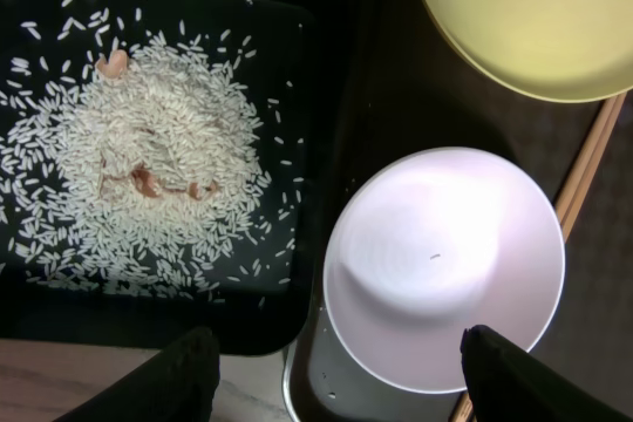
[INFO] gripper advance to level with the round white bowl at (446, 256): 4.7 in
[INFO] forward reach from the jaw tips to the black tray at (15, 310): 2.9 in
[INFO] fingertip-to-round white bowl lateral offset: 2.5 in right
